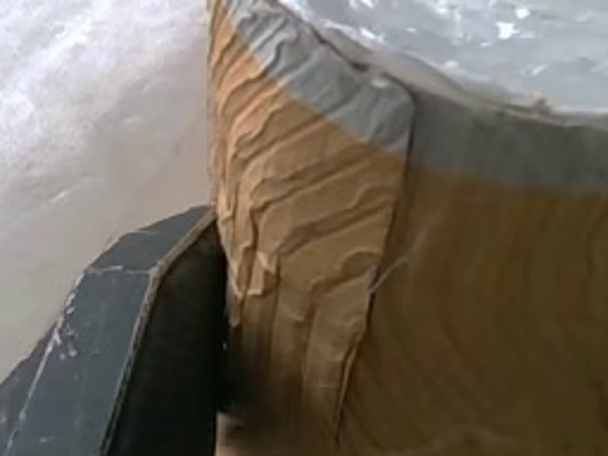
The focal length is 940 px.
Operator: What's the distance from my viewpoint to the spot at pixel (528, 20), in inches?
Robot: Around 2.7 inches
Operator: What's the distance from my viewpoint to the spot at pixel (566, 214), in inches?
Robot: Around 2.5 inches
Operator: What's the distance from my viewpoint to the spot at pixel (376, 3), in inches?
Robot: Around 2.7 inches
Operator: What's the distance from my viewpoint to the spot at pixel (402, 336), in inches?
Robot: Around 2.8 inches
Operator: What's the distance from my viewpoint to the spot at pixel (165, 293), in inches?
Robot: Around 3.2 inches
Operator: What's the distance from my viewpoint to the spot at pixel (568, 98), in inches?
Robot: Around 2.4 inches
